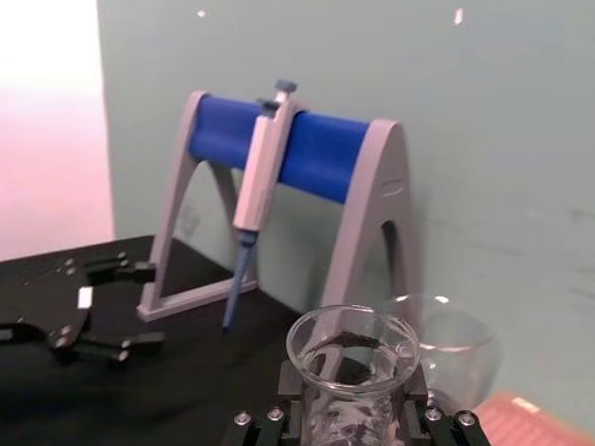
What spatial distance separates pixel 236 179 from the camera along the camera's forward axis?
0.643 m

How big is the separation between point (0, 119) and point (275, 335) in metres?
0.726

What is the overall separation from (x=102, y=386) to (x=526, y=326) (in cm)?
39.8

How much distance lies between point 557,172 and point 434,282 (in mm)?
161

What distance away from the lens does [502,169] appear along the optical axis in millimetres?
396

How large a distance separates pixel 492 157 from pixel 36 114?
904mm

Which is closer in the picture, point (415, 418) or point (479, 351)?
point (415, 418)

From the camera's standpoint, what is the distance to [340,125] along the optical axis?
1.332 feet

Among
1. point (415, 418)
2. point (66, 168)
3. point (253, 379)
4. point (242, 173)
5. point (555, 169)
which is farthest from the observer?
point (66, 168)

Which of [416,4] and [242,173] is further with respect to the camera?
[242,173]

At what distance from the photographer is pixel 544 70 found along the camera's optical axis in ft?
1.168

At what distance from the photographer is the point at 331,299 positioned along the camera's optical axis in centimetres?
38.9

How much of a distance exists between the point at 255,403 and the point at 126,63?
2.389 ft

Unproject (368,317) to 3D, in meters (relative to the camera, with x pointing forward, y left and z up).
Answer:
(0.165, -0.025, -0.033)

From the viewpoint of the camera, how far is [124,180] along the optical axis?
3.424 ft

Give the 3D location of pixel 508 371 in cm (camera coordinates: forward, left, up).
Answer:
(42.1, -19.0, -13.4)

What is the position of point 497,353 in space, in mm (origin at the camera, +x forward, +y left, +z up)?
(428, -182, -119)

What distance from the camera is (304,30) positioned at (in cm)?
55.1

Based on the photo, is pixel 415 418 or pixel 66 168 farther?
pixel 66 168

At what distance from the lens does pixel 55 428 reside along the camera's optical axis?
423 millimetres

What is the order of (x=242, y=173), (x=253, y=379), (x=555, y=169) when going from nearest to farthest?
1. (x=555, y=169)
2. (x=253, y=379)
3. (x=242, y=173)

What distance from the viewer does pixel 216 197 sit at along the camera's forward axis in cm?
76.8

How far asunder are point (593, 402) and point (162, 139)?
2.465 ft
